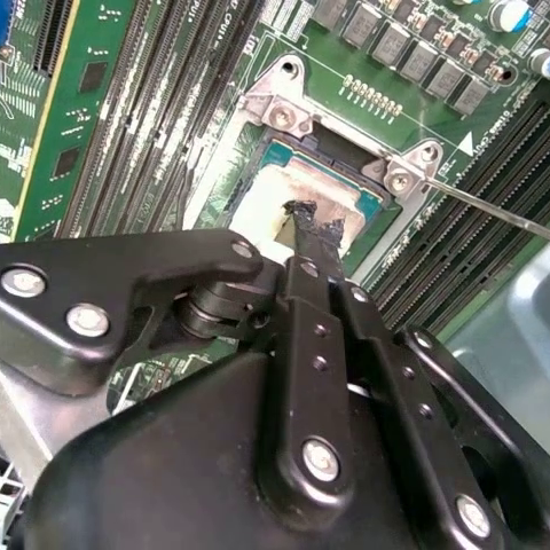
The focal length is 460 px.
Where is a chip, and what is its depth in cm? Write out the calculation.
Pixel: (69, 157)
Opposite edges: (60, 177), (72, 147)
Apparent size = √((72 - 60)² + (177 - 147)²) = 32 px
Physical size ≈ 1.1 cm
Depth = focal length × physical size / apparent size = 460 × 1.1 / 32 = 15.8 cm
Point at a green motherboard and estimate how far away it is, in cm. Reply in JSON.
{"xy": [63, 117], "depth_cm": 13.1}
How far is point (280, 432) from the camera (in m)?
0.064
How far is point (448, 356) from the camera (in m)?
0.118
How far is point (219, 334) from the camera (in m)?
0.110
